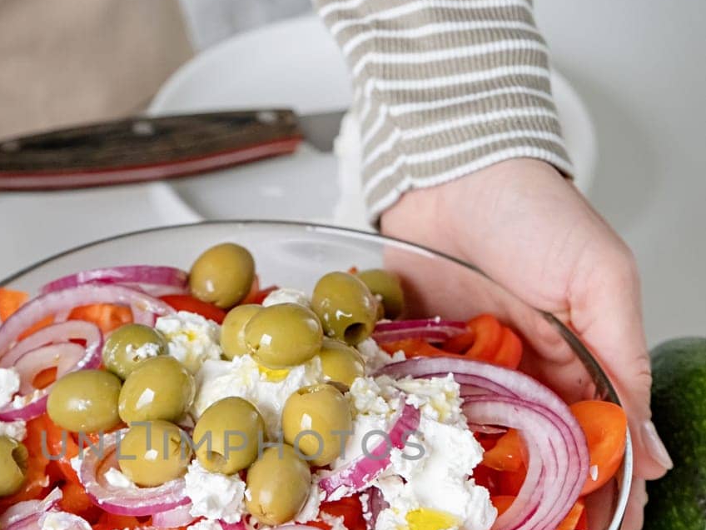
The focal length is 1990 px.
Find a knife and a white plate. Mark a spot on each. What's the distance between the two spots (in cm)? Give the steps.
Knife: at (147, 147), depth ≈ 84.8 cm
White plate: at (299, 87), depth ≈ 94.3 cm
Offset in the image plane ≈ 8.0 cm
Depth offset = 94.3 - 84.8 = 9.5 cm
Distance = √(offset in the image plane² + depth offset²) = √(8.0² + 9.5²) = 12.4 cm
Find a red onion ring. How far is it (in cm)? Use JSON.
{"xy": [539, 437], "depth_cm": 60.0}
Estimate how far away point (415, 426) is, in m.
0.584
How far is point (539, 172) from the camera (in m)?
0.701
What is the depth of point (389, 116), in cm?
73.5
